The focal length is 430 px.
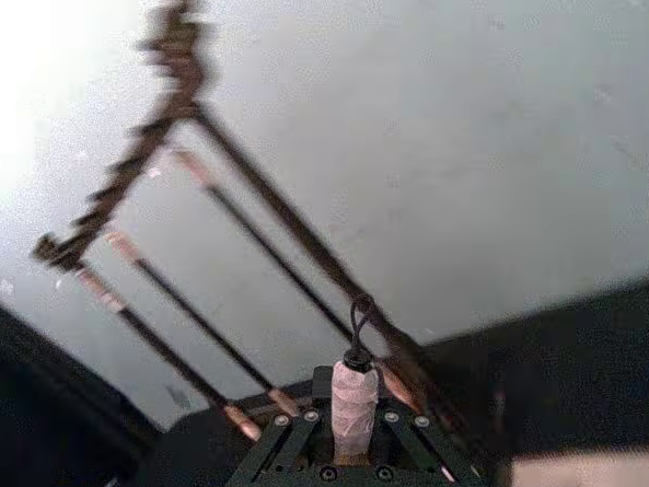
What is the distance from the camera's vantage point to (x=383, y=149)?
1.255 feet

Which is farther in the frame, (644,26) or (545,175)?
(545,175)

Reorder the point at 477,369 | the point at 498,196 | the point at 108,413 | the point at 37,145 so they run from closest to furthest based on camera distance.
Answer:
the point at 498,196
the point at 477,369
the point at 37,145
the point at 108,413

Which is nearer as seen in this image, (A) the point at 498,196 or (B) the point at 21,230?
(A) the point at 498,196

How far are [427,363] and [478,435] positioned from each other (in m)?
0.068

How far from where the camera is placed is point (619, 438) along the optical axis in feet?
0.900

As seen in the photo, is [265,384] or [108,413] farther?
[108,413]

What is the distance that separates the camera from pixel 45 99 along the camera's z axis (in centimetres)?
51.2

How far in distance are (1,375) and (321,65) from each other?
97.1cm

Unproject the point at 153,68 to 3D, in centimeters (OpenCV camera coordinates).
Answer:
(-16.9, -17.4, 42.5)

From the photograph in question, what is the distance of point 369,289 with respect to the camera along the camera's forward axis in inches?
19.44

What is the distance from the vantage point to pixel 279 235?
49.8cm

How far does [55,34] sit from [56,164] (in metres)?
0.192

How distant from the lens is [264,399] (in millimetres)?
707

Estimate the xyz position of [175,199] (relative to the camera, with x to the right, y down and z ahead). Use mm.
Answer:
(-183, -54, 530)

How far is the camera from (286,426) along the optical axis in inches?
5.25

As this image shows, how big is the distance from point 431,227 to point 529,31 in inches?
7.17

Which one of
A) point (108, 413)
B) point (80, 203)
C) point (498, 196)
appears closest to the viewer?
point (498, 196)

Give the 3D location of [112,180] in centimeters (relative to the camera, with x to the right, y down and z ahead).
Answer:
(-14.3, -4.3, 29.1)

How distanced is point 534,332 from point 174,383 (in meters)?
0.700

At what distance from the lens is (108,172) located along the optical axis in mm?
548

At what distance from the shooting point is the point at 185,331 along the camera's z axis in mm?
715

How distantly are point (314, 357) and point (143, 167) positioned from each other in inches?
16.24
